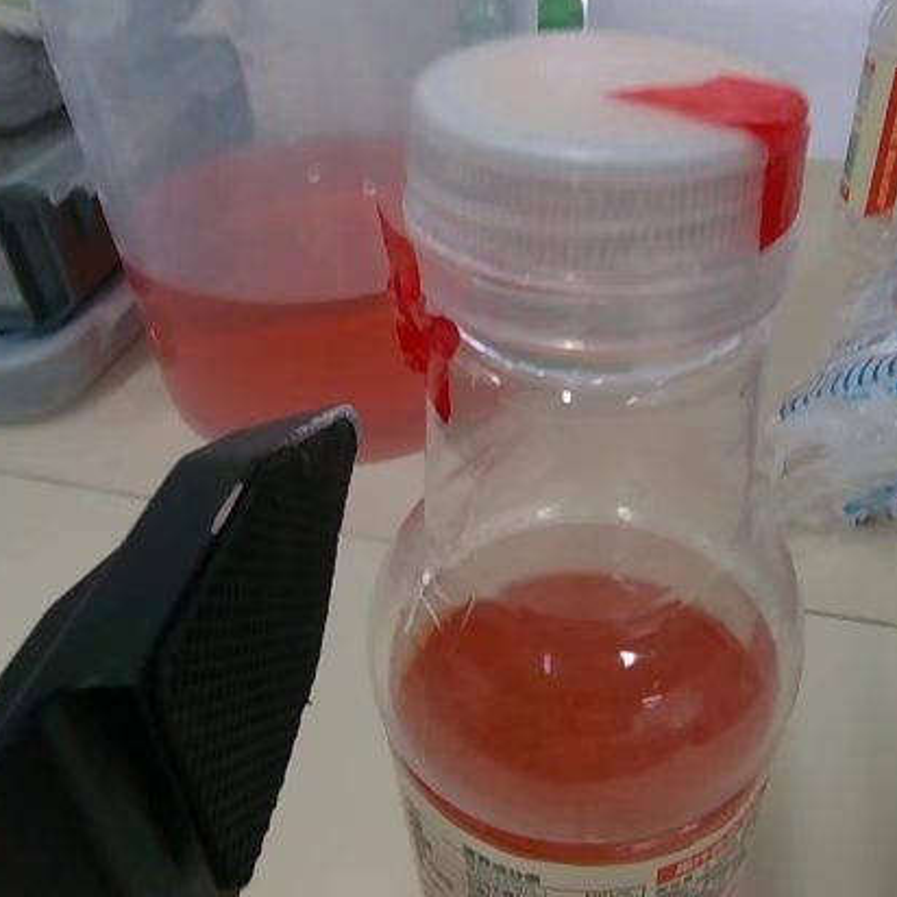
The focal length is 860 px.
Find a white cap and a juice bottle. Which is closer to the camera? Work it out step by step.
White cap: at (580, 216), depth ≈ 6.4 cm
Juice bottle: at (586, 630), depth ≈ 10.6 cm
Comparison: 6.4 < 10.6
Answer: white cap
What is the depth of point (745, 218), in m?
0.067
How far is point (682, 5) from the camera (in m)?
0.628
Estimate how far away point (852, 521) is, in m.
0.280
